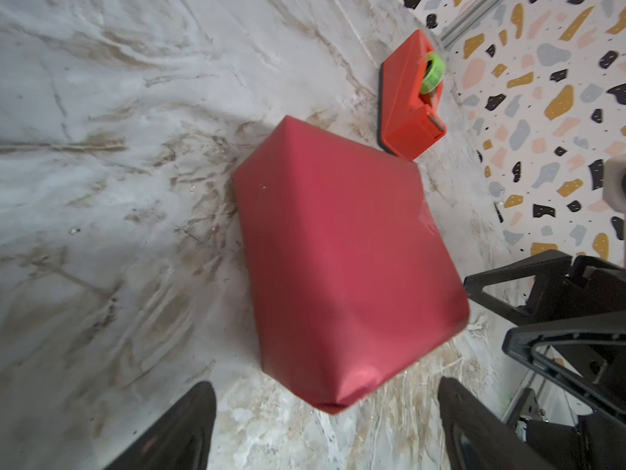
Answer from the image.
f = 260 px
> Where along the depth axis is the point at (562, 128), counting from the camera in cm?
About 53.9 cm
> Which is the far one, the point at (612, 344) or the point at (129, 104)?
The point at (129, 104)
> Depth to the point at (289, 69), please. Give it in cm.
About 27.7 cm
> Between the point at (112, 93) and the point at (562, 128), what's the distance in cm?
About 76.1 cm
